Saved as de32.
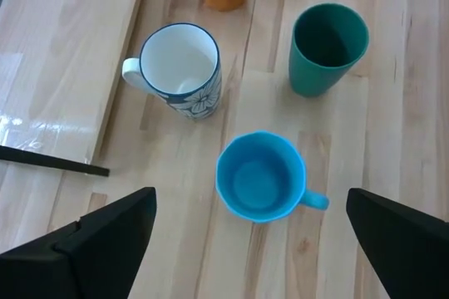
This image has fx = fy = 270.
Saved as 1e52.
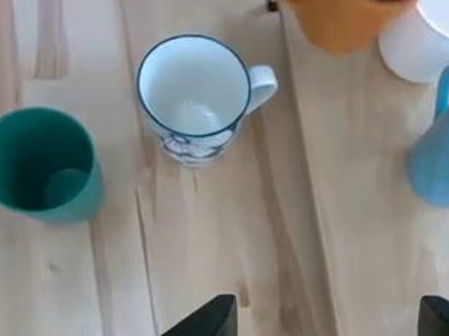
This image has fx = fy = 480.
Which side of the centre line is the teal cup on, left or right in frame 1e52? Left.
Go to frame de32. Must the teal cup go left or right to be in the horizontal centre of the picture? Left.
